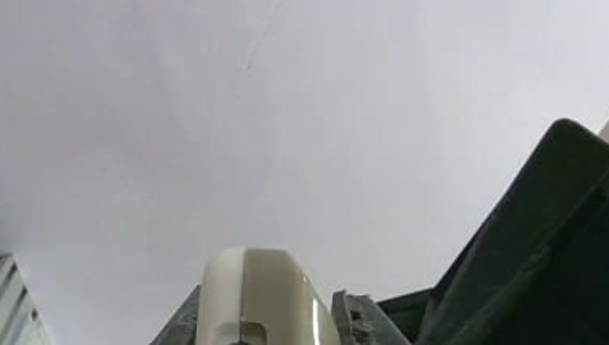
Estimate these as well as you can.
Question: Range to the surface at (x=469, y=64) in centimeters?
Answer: 76.6

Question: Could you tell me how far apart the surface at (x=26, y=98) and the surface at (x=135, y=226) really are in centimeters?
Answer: 17.3

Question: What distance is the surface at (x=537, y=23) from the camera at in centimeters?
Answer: 76.5

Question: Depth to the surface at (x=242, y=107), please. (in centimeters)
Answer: 73.7

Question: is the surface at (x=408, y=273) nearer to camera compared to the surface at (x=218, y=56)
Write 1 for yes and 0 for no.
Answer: 0

